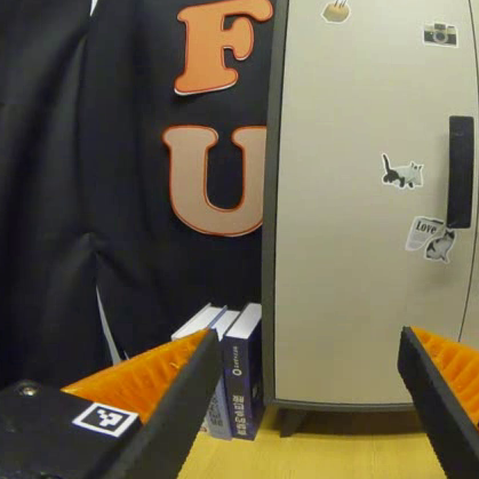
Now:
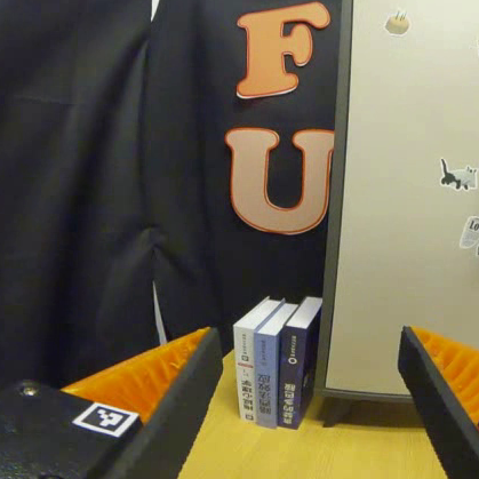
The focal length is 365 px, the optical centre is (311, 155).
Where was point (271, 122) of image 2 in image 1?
[210, 119]
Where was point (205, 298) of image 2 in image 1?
[149, 306]
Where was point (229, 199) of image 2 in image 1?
[168, 201]
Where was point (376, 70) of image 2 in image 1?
[312, 60]
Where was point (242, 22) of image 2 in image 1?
[183, 15]
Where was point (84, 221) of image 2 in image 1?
[21, 226]
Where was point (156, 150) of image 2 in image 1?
[92, 150]
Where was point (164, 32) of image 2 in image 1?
[102, 27]
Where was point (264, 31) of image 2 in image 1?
[205, 25]
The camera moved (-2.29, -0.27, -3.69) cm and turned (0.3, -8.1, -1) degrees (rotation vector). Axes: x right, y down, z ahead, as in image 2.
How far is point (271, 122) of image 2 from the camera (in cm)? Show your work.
Match in image 1: (210, 119)
Lens distortion: too large to triangulate
Depth ≈ 100.2 cm
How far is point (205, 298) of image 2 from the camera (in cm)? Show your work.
Match in image 1: (149, 306)
Lens distortion: too large to triangulate
Depth ≈ 104.7 cm
